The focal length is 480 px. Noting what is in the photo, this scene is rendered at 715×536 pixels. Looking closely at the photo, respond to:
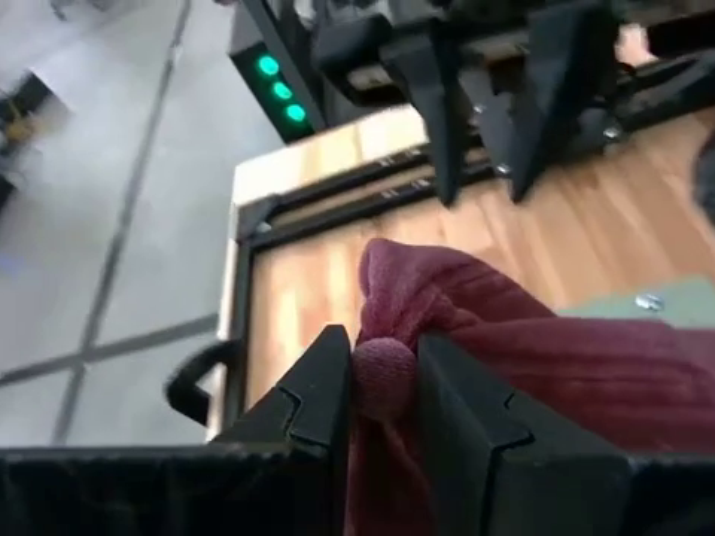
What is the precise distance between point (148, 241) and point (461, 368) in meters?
2.293

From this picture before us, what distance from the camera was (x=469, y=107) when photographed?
24.5 cm

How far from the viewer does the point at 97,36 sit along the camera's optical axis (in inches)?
164.00

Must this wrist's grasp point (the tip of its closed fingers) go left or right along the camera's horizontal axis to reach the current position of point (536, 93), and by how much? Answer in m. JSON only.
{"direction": "right", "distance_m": 0.066}

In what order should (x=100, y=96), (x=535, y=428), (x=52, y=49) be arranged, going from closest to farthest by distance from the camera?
(x=535, y=428) → (x=100, y=96) → (x=52, y=49)

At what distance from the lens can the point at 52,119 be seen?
3465mm

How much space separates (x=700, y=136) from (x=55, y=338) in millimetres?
2272

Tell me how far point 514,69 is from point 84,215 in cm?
275.9

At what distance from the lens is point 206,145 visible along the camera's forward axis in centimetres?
245.0

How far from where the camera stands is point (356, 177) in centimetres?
59.0

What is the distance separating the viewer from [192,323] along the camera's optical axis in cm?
175.2

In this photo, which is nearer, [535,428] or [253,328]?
[535,428]

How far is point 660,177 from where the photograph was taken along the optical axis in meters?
0.458

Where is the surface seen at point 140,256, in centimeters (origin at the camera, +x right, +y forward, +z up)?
(-96.4, 211.6, 4.9)

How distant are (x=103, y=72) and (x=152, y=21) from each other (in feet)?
2.097

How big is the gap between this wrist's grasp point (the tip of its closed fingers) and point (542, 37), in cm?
16.0

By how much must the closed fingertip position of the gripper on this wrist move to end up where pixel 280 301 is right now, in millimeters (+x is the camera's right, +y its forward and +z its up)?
(-94, 434, -18)

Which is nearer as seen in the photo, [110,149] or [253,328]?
[253,328]

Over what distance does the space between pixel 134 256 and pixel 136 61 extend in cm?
212.4

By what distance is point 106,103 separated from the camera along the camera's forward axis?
3283mm

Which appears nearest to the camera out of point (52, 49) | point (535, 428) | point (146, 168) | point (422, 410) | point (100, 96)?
point (535, 428)

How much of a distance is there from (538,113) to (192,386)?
420 millimetres

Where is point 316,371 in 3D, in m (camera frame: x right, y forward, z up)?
(-0.007, 0.080, -0.017)

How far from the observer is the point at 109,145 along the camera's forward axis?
114.32 inches

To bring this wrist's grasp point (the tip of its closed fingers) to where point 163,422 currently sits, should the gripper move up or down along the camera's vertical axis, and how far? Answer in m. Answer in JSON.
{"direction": "down", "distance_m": 0.482}

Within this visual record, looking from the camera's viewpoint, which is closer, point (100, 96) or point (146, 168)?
point (146, 168)

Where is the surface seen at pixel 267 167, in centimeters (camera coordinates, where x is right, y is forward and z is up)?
(-12.8, 68.0, 14.2)
